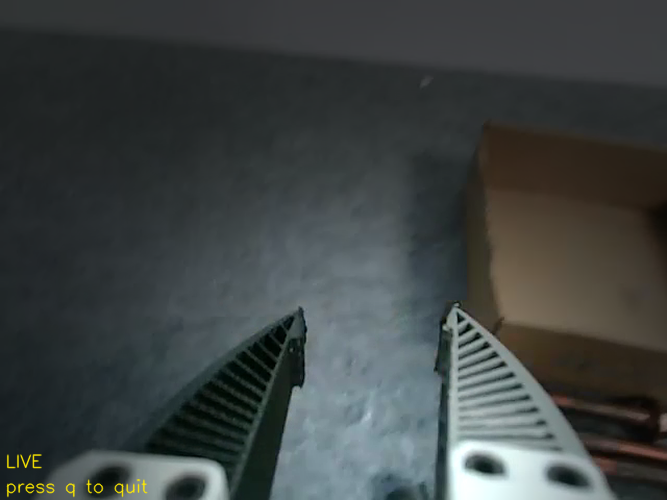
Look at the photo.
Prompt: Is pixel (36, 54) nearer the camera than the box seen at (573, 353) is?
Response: No

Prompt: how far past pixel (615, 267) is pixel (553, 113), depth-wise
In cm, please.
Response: 11.2

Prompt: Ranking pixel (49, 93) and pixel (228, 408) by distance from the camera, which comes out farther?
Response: pixel (49, 93)

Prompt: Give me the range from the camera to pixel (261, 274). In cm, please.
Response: 27.5

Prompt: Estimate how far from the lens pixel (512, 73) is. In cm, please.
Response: 44.3

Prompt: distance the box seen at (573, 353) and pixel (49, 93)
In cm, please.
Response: 41.9

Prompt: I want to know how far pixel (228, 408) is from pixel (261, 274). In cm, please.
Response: 18.3

